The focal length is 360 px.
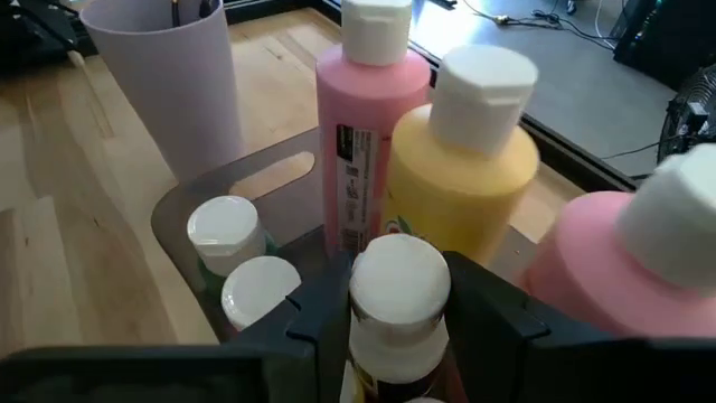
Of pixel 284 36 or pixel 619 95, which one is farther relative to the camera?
pixel 619 95

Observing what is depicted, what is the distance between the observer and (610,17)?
9.019 ft

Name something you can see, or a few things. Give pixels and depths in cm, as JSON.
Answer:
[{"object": "small white-capped bottle", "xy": [399, 293], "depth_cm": 8.8}]

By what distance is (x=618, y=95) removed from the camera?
2.037 meters

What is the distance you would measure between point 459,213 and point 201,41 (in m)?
0.180

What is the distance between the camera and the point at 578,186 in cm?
30.8

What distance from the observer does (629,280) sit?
3.33 inches

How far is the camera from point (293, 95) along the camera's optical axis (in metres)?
0.383

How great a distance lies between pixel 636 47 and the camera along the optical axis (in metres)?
2.269

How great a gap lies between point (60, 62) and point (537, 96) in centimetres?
207.5

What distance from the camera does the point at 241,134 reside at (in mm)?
279

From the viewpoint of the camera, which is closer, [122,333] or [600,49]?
[122,333]

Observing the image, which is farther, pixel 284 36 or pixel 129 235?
pixel 284 36

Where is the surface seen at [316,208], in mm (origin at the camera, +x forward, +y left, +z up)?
(252, 34, -5)

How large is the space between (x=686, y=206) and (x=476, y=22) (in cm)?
291.1

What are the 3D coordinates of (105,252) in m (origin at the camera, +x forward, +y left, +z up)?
(0.245, 0.177, -0.035)

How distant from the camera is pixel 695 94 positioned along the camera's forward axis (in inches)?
48.87

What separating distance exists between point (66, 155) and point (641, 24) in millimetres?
2944
